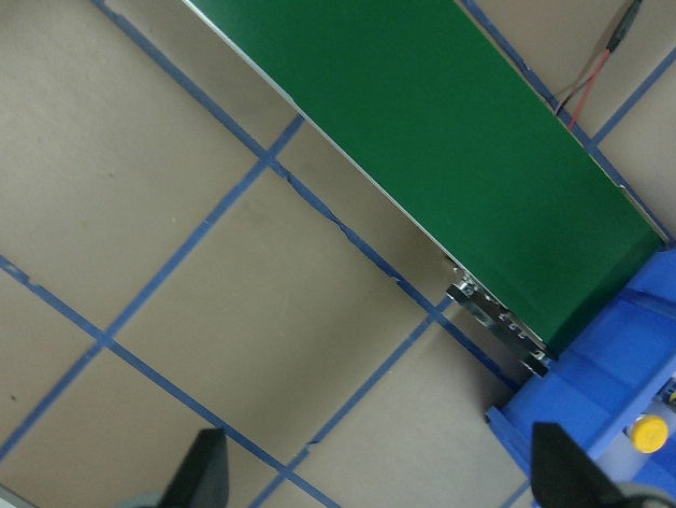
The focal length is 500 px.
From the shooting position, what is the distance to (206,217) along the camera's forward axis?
482 millimetres

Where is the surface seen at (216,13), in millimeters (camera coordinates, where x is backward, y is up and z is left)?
(-379, 182, 92)

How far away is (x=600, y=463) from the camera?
0.568m

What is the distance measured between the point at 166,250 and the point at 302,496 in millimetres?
311

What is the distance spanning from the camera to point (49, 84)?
441 mm

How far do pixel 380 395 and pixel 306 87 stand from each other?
0.329m

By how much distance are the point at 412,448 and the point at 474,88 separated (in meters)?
0.385

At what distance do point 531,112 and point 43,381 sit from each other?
0.525m

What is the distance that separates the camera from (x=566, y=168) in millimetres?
444

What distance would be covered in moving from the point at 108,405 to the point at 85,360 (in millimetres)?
53

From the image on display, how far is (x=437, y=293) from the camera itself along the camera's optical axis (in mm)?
527

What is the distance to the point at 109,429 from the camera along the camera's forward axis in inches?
20.20

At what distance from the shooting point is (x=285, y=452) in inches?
21.39

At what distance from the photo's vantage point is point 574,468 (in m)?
0.118

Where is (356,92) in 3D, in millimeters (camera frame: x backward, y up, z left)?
(-406, 131, -15)

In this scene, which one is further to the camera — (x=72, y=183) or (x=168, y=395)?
(x=168, y=395)

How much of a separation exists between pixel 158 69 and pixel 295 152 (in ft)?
0.464

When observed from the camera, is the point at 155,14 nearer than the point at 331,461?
Yes

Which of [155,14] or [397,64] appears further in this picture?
[155,14]

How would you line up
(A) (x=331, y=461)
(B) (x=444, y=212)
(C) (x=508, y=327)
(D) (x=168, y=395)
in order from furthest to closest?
1. (A) (x=331, y=461)
2. (D) (x=168, y=395)
3. (C) (x=508, y=327)
4. (B) (x=444, y=212)

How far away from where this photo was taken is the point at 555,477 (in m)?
0.129

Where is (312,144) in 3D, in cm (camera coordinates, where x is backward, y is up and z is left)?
(-48.0, 10.5, 2.5)

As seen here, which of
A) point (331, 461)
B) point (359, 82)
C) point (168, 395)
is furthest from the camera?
point (331, 461)
